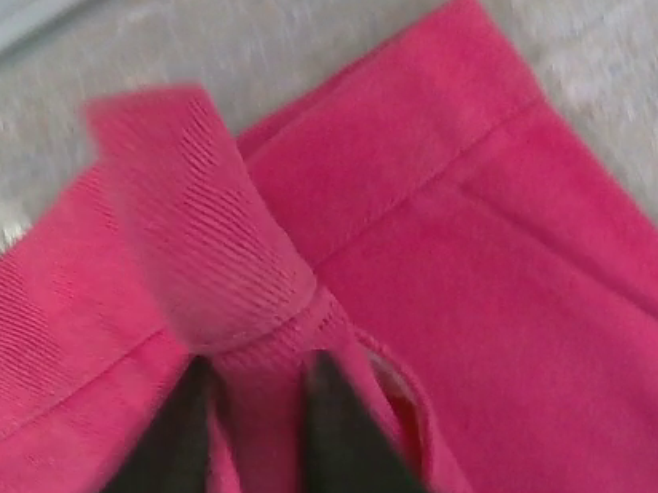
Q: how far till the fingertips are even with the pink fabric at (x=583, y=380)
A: 7.4 centimeters more.
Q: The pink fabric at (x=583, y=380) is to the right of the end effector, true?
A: yes
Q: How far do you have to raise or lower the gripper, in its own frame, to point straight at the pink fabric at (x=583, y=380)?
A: Go 7.3 centimeters down.
